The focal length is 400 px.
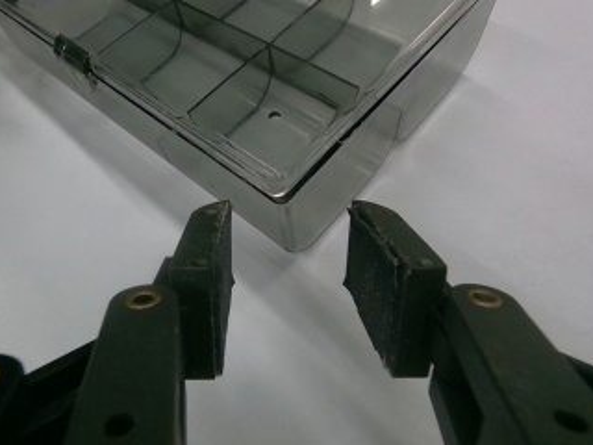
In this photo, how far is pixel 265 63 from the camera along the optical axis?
0.169 metres

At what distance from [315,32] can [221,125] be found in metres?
0.070

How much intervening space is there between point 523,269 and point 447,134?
6.1 cm

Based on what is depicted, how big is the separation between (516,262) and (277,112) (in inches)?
4.28

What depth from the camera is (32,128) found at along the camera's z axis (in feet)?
0.612

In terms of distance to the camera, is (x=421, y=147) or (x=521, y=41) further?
(x=521, y=41)

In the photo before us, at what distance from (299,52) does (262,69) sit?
29 mm

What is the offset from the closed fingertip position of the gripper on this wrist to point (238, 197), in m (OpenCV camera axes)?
(-0.019, -0.014, 0.014)

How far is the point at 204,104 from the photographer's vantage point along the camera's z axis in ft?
0.588

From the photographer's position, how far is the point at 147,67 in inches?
7.61

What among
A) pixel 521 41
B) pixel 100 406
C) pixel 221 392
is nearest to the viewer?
pixel 100 406

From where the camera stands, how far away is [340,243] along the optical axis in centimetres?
14.6

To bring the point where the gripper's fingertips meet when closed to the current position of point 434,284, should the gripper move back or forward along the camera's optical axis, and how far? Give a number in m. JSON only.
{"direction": "back", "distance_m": 0.038}

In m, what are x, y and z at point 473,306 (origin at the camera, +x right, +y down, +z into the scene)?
(0.030, 0.014, 0.070)

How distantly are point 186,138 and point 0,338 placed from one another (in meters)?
0.102

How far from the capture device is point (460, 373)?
0.225ft

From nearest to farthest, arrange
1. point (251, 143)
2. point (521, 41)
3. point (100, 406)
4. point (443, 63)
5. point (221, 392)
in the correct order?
point (100, 406) → point (221, 392) → point (443, 63) → point (251, 143) → point (521, 41)

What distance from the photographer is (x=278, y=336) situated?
13.1cm

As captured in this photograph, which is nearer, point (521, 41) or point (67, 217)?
point (67, 217)

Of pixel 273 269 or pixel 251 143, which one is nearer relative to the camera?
pixel 273 269

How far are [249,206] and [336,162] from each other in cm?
3.0

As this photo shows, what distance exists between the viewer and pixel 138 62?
0.642ft

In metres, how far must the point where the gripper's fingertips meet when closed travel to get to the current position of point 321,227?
0.030

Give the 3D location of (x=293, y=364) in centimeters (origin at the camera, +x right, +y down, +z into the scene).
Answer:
(-0.1, 4.5, 12.7)

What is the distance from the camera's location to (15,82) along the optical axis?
0.204m

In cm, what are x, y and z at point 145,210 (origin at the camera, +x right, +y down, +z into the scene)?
(-6.1, -0.5, 15.9)

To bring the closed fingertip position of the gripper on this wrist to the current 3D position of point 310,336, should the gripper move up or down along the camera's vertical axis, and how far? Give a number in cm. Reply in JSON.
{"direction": "down", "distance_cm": 3.0}
